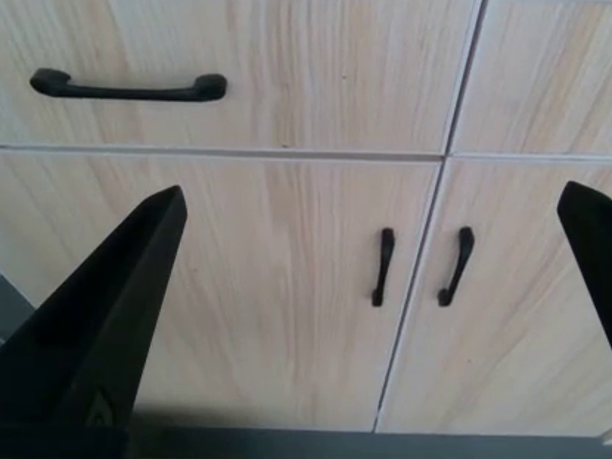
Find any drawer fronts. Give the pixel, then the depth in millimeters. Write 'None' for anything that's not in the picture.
(239, 43), 310 mm

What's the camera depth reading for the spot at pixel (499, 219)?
465 mm

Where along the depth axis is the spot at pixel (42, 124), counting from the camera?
377 mm

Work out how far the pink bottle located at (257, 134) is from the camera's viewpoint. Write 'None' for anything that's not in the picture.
None

